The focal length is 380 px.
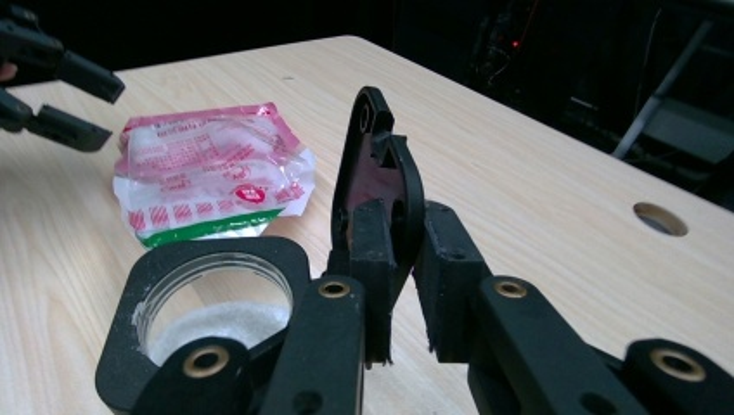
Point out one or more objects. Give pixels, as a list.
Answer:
- square black-topped clear jar (208, 303)

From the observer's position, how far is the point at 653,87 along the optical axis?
1.469m

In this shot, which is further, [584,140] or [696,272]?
[584,140]

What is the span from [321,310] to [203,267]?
0.125 metres

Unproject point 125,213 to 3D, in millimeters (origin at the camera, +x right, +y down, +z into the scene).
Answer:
(-152, 4, 236)

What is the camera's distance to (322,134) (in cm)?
41.0

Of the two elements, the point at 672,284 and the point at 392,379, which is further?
the point at 672,284

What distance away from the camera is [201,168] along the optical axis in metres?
0.286

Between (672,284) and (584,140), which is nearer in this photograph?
(672,284)

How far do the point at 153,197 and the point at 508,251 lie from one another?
0.268 meters

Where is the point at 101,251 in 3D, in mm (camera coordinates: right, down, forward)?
(-184, 31, 259)

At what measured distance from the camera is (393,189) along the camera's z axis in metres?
0.104

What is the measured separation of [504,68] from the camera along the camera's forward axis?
6.184 feet

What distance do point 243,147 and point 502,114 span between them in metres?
0.358

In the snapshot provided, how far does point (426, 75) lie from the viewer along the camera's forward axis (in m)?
0.579

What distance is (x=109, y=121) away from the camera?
378 mm

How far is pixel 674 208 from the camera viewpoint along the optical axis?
15.26 inches

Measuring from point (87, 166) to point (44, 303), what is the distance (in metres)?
0.141
